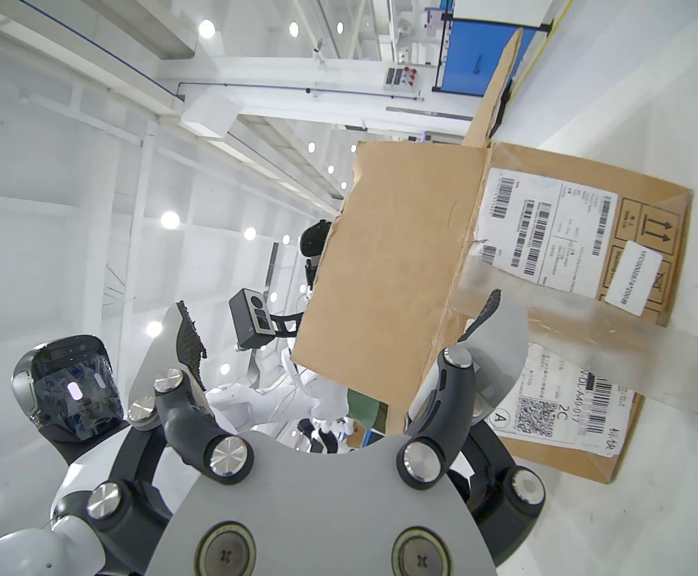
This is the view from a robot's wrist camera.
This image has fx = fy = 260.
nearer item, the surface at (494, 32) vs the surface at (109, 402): The surface at (109, 402).
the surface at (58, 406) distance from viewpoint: 18.2 in.
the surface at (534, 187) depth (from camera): 8.1 in.
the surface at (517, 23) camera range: 98.6 in.
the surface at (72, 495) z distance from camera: 14.2 in.
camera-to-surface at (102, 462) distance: 16.6 in.
